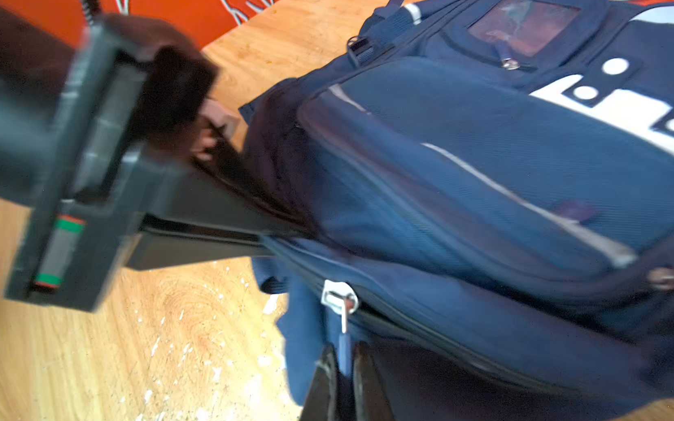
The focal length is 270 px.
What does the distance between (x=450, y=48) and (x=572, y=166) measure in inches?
6.02

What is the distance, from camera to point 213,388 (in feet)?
0.668

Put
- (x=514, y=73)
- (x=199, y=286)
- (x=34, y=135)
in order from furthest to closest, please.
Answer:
(x=199, y=286) > (x=514, y=73) > (x=34, y=135)

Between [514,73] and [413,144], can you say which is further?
[514,73]

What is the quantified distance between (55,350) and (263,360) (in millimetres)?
196

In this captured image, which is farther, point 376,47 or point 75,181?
point 376,47

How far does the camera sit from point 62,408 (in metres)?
0.222

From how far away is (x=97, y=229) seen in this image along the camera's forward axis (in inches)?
3.53

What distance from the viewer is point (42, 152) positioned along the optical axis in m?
0.082

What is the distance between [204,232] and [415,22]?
11.89 inches

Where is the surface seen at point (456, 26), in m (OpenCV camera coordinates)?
(0.116, -0.167, 0.254)

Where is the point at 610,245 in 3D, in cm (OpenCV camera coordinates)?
(11.5, 1.4, 11.2)

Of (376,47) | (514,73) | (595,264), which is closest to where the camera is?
(595,264)

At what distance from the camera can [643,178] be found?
0.126 meters

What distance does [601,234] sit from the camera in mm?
116

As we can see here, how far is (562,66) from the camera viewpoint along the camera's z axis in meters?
0.189

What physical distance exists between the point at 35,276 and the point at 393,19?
33.7 centimetres

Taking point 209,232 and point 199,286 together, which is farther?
point 199,286

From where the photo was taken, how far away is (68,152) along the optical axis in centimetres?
7.9

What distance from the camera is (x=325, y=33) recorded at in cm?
45.3

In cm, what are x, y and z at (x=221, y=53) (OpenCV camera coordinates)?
(-21.1, -27.2, 49.8)

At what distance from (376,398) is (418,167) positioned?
11.0 cm
